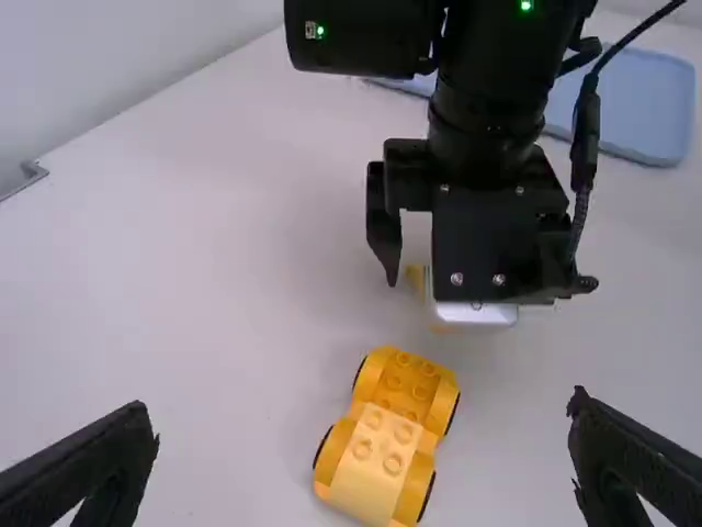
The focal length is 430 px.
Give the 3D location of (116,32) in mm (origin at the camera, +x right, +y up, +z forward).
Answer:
(-262, 253, 456)

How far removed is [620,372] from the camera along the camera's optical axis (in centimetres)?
28.6

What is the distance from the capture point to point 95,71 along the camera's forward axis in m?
0.454

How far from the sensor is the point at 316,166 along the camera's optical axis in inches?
16.49

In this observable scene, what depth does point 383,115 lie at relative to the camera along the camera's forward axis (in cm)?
48.4

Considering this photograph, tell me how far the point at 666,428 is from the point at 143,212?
0.420 metres

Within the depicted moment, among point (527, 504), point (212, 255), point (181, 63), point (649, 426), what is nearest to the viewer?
point (527, 504)

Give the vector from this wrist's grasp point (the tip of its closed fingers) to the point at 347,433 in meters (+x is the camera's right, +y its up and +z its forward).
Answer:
(-0.007, -0.051, 0.125)

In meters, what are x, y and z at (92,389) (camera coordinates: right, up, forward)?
(-0.168, -0.076, 0.266)

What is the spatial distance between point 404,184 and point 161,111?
37.0 centimetres

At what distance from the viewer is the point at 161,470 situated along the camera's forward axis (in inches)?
9.32

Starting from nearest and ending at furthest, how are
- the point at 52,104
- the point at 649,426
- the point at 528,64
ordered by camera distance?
the point at 528,64 → the point at 649,426 → the point at 52,104

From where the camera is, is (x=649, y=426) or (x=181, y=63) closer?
(x=649, y=426)

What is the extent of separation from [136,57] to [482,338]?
19.11 inches

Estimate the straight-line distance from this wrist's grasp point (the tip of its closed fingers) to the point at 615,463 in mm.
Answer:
50

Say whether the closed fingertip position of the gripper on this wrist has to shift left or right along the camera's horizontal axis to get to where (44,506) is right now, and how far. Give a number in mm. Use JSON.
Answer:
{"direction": "left", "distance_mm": 48}

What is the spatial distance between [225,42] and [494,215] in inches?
21.08

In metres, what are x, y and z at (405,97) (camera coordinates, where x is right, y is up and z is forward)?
(0.054, 0.204, 0.512)

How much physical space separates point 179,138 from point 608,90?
517mm

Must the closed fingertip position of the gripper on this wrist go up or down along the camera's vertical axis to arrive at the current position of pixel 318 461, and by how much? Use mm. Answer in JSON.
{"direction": "down", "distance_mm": 65}

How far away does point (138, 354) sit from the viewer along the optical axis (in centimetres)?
28.3

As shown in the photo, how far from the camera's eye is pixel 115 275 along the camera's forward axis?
0.325 metres

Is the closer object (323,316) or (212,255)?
(323,316)

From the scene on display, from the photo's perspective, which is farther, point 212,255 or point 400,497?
point 212,255

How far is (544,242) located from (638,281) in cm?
18.6

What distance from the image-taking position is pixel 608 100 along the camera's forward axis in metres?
0.519

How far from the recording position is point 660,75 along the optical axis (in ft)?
1.861
